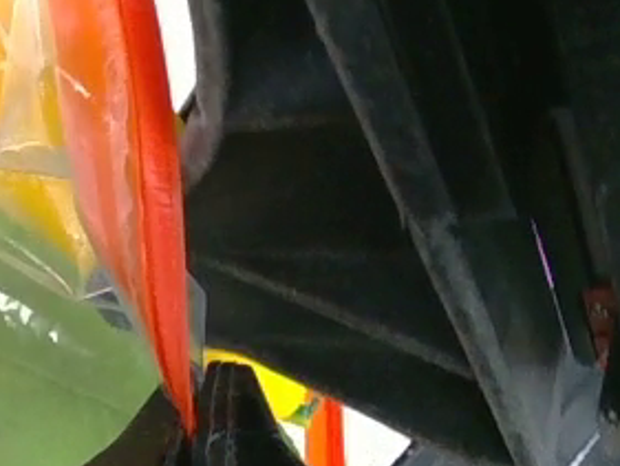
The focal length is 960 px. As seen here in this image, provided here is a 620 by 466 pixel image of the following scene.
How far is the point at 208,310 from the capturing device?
5.75 inches

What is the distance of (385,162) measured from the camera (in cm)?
8.3

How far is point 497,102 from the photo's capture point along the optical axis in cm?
8.1

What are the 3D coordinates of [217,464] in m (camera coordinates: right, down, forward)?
(-0.010, 0.024, 0.100)

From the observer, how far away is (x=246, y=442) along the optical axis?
0.348 ft

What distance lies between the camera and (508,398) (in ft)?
0.355

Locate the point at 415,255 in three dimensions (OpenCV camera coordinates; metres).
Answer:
(0.013, 0.003, 0.117)

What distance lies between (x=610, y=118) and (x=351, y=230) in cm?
5.1

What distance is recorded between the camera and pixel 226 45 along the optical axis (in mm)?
85

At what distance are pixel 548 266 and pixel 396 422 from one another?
0.036m

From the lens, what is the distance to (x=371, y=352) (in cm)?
13.6

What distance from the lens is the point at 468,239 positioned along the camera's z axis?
91 mm

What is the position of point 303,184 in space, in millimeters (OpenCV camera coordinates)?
(-1, -6, 116)

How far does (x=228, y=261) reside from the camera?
13.4 centimetres
